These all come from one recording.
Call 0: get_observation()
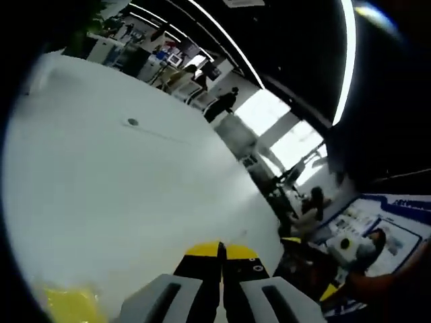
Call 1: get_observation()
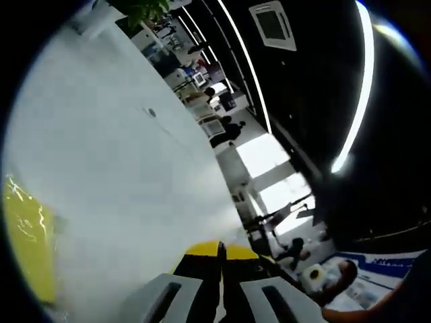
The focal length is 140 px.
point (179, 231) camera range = 0.27 m
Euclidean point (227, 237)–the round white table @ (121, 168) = 0.43 m
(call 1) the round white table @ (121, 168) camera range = 0.20 m
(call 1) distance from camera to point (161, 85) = 0.63 m
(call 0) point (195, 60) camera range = 5.01 m
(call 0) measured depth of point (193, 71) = 2.02 m
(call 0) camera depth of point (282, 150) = 4.43 m
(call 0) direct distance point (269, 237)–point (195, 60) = 7.40 m
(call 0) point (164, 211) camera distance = 0.26 m
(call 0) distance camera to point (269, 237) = 0.52 m
